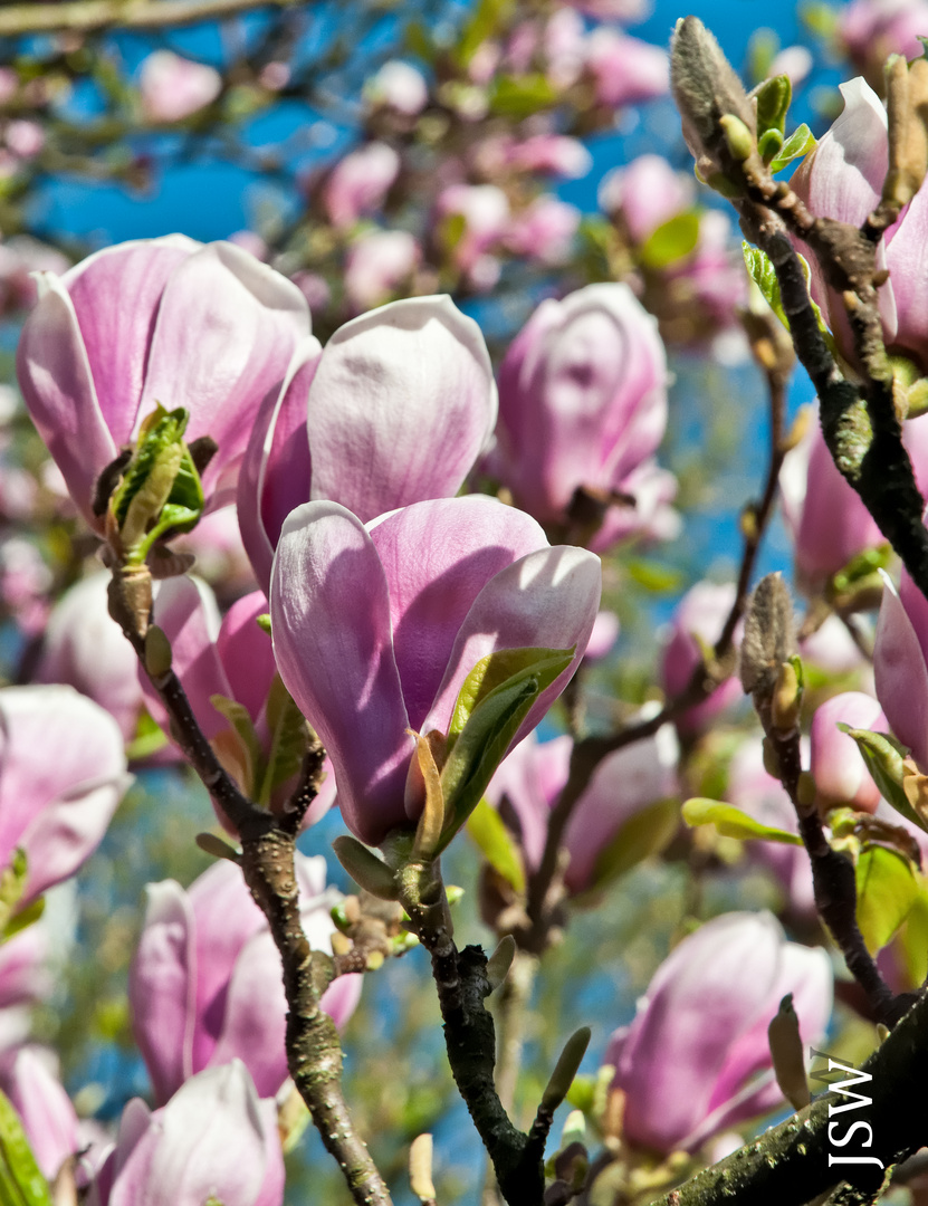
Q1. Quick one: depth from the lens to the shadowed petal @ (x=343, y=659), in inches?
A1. 16.7 inches

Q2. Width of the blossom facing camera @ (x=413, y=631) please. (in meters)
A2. 0.070 meters

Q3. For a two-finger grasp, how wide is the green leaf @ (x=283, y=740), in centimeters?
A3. 1.5 centimeters

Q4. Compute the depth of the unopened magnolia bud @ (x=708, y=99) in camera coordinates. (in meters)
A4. 0.419 meters

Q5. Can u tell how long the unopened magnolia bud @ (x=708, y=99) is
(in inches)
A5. 1.5 inches

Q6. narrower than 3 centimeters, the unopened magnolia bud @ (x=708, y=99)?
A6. yes

